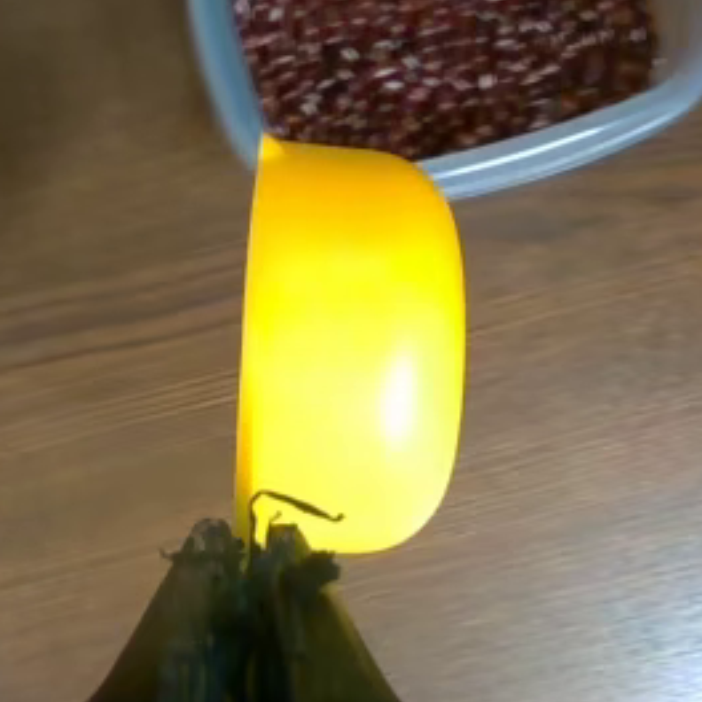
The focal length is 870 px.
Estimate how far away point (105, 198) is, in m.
0.332
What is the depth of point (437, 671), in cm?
29.7
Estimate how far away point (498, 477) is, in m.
0.306
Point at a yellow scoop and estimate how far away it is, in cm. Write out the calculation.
Position in the image: (354, 272)
Endpoints: (340, 552), (366, 154)
Size in the image = sqrt((366 - 340)^2 + (552 - 154)^2) = 399 px
Physical size: about 5.0 cm
Distance from the camera = focal length * physical size / size in the image = 870 * 5.0 / 399 = 10.9 cm
